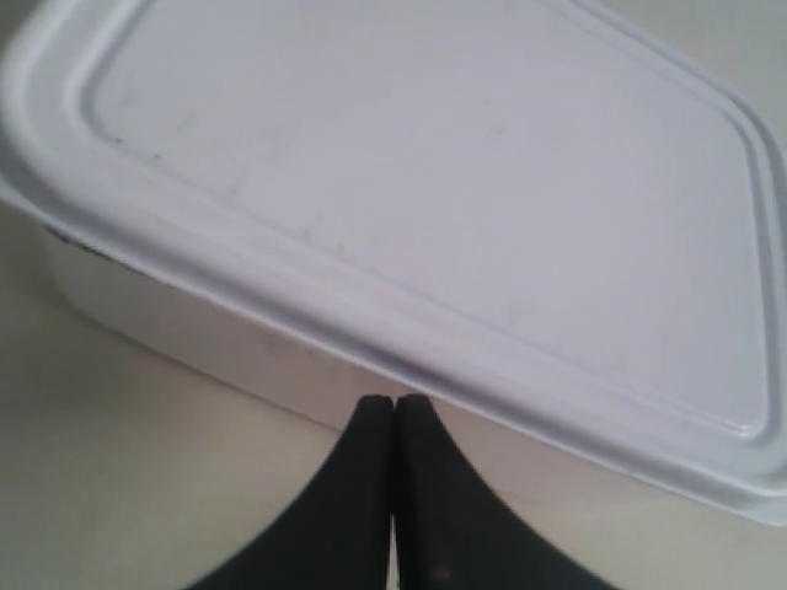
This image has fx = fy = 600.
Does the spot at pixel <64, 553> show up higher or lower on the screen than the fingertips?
Lower.
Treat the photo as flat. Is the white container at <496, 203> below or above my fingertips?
Above.
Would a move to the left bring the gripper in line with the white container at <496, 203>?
No.
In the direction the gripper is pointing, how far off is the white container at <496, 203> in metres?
0.028
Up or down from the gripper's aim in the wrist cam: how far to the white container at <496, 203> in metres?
up 0.040
